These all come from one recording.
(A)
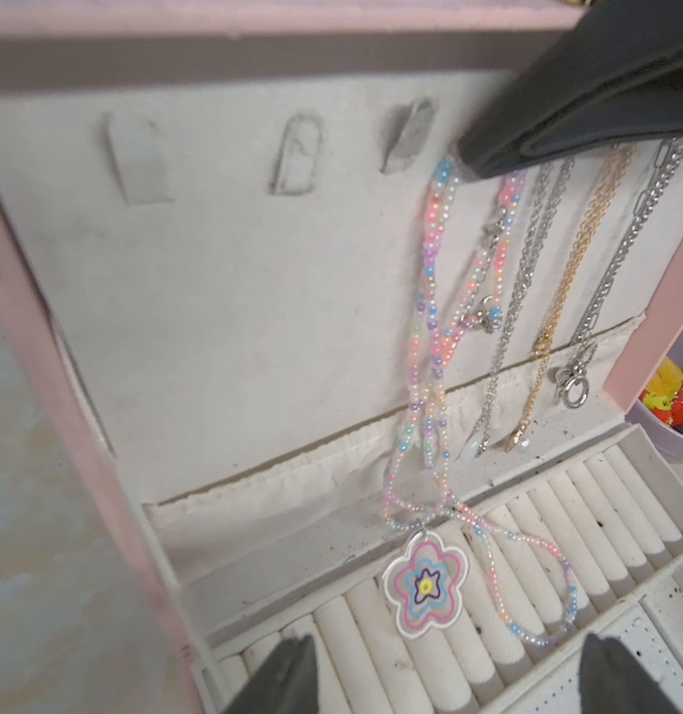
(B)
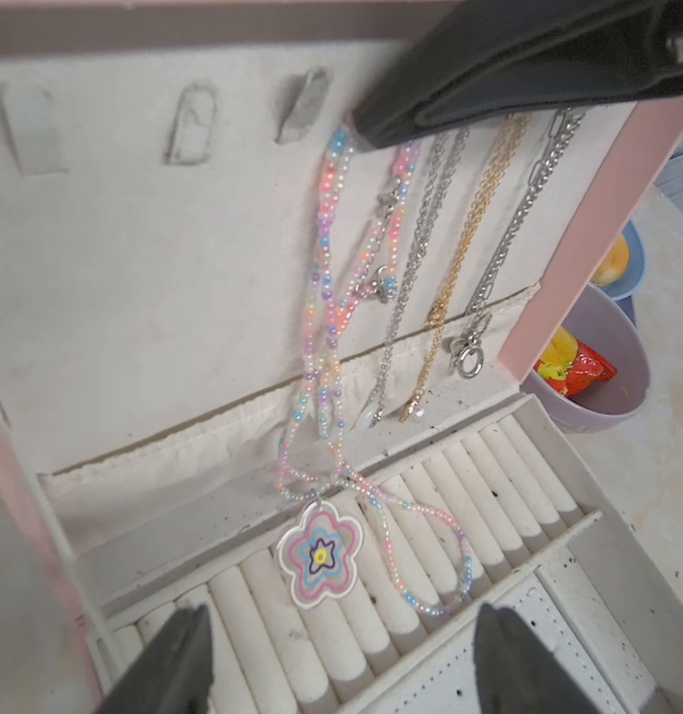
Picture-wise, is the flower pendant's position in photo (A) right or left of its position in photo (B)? right
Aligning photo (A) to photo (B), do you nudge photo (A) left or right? left
